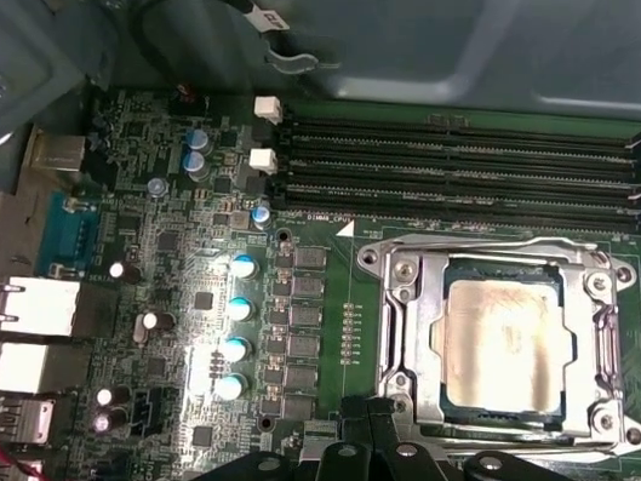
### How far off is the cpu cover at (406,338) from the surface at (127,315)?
Estimated: 0.099 metres.

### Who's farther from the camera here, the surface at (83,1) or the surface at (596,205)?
The surface at (596,205) is the farther one.

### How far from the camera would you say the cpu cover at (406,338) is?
About 0.166 metres from the camera.

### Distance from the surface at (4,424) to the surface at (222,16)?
The distance is about 0.145 metres.

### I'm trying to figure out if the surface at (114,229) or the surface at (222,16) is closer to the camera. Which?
I'd say the surface at (222,16).

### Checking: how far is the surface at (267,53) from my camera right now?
0.168 metres or so.

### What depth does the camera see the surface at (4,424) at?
Maybe 0.153 metres.

